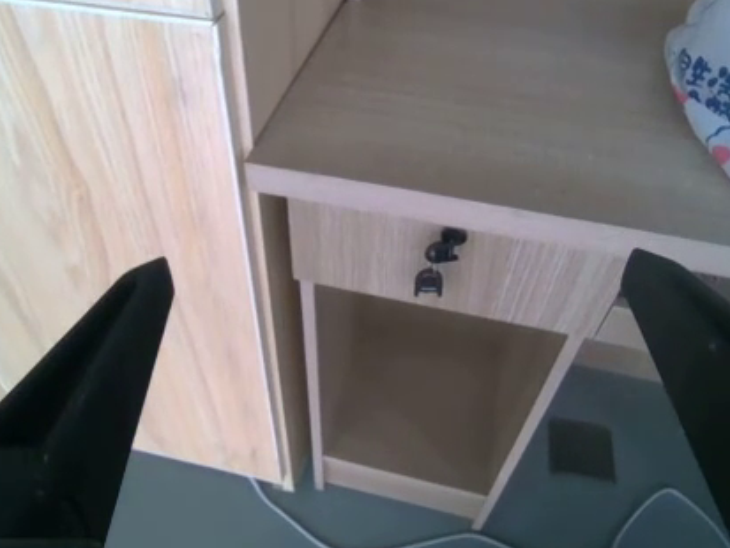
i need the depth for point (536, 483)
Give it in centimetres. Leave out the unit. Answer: 104.5
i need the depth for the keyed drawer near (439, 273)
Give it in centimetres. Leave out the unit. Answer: 49.7
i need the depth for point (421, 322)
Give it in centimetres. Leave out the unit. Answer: 108.9
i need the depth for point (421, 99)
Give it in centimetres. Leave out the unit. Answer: 54.3
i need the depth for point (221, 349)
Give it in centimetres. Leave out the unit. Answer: 67.3
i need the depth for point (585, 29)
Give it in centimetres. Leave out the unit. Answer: 65.6
